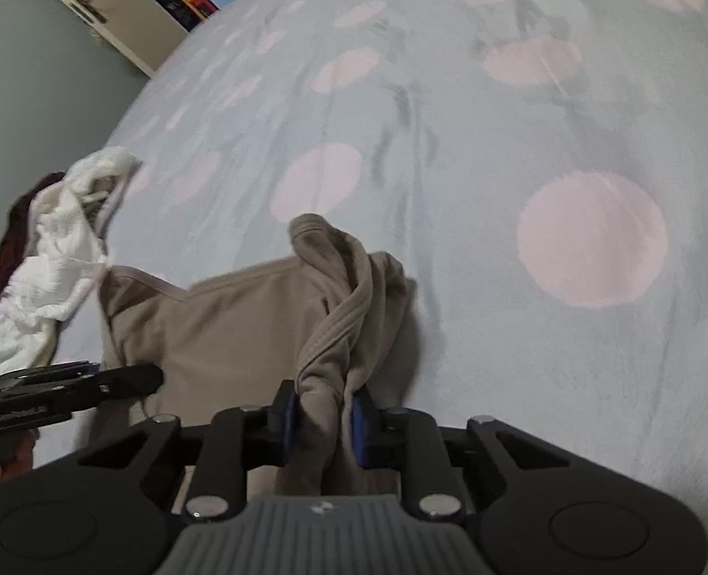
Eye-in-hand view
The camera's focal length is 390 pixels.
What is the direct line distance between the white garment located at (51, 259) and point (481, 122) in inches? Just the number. 19.2
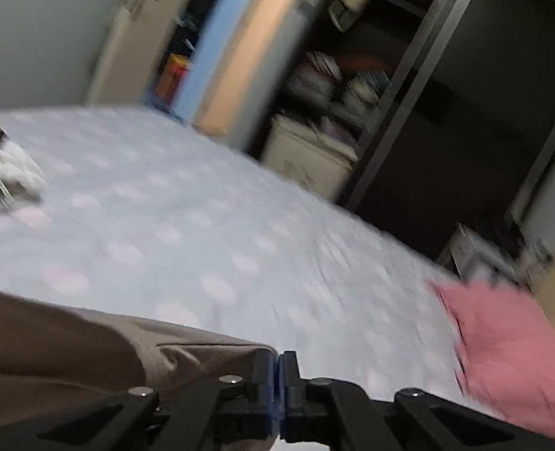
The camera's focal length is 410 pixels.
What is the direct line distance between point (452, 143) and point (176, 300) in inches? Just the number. 84.8
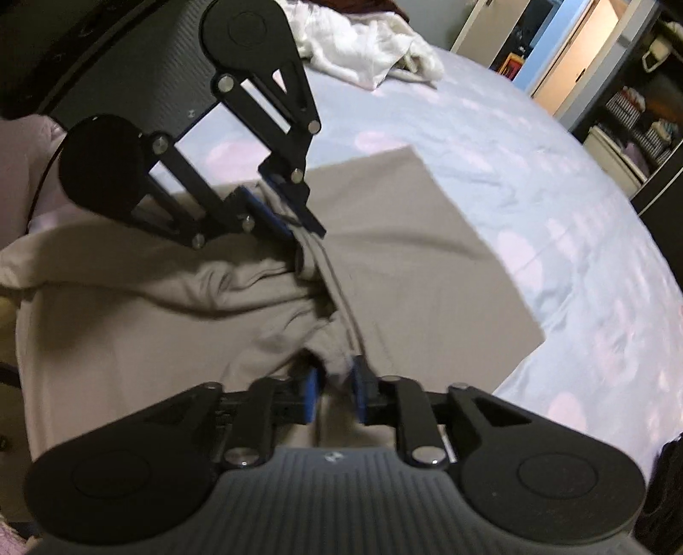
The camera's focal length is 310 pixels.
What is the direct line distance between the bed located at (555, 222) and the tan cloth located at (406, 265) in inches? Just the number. 13.3
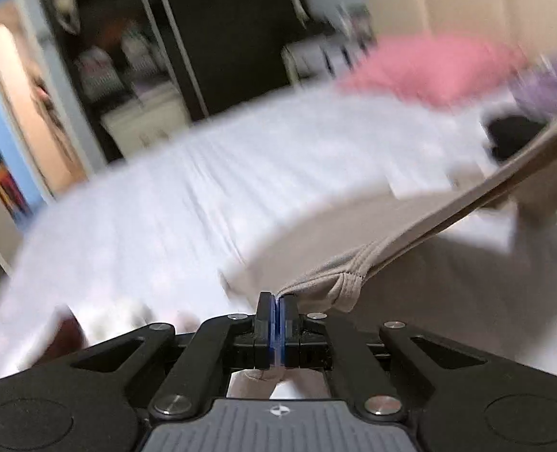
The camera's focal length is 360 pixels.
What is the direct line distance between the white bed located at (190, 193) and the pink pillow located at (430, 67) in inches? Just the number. 34.0
